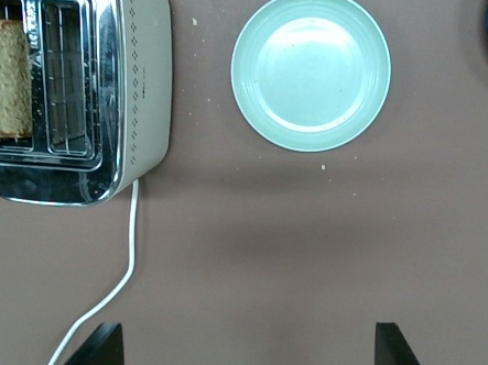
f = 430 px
Prompt: If the left half of the photo were blacked out, could you still see the toaster?
Response: no

Prompt: Would the centre of the photo get closer to the toaster if the toaster were nudged slightly rightward?
Response: yes

